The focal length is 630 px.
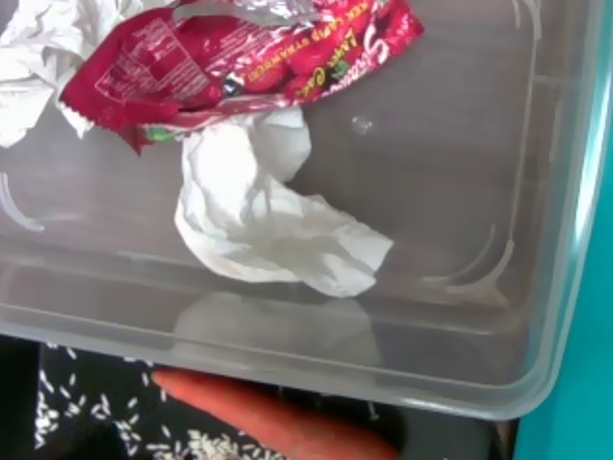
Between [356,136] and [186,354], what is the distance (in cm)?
13.4

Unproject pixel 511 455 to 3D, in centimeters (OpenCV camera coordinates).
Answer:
(9.9, 11.0, 29.1)

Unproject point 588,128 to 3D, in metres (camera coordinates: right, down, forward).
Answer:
(0.081, -0.029, 0.170)

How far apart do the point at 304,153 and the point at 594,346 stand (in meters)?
0.162

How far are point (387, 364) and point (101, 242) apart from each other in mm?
195

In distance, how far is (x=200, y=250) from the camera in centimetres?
29.7

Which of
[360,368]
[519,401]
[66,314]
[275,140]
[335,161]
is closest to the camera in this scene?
[519,401]

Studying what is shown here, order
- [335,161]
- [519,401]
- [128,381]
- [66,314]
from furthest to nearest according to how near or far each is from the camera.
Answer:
[128,381], [335,161], [66,314], [519,401]

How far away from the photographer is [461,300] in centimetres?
29.2

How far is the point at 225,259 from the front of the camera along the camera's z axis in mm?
293

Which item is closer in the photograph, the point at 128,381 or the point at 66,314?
the point at 66,314

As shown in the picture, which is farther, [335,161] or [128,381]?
[128,381]

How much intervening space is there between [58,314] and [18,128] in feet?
0.317

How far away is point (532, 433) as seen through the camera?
11.03 inches

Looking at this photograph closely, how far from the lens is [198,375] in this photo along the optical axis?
32.4 cm

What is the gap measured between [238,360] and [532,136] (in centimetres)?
16.2

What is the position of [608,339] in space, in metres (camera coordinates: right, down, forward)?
(0.138, 0.051, 0.270)

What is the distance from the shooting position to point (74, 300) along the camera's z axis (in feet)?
0.941

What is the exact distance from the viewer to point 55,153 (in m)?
0.363

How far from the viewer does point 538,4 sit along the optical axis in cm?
26.8

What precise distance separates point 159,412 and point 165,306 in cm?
9.2

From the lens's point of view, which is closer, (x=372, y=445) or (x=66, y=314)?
(x=66, y=314)

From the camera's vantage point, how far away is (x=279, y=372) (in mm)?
212
